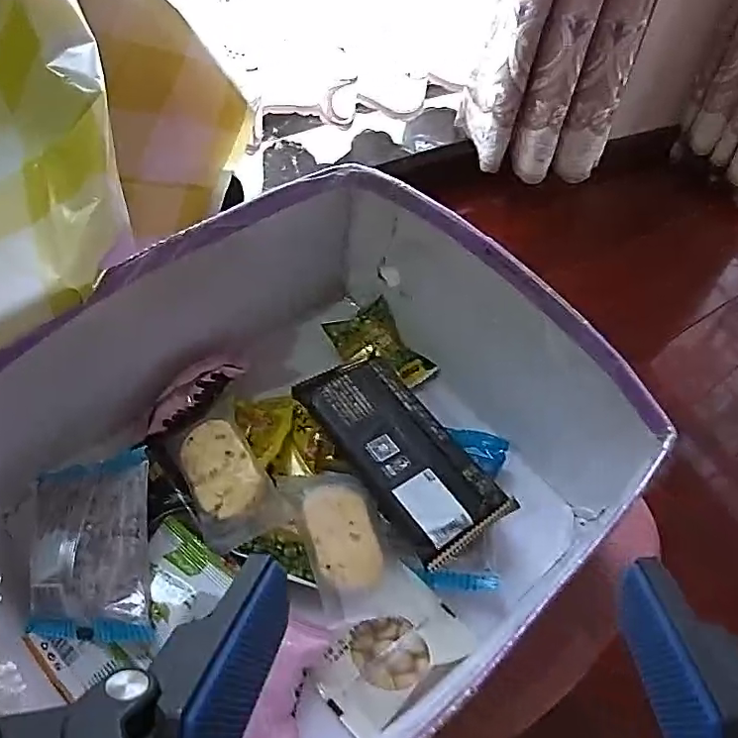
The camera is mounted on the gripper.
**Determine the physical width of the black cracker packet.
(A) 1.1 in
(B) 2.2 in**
(B) 2.2 in

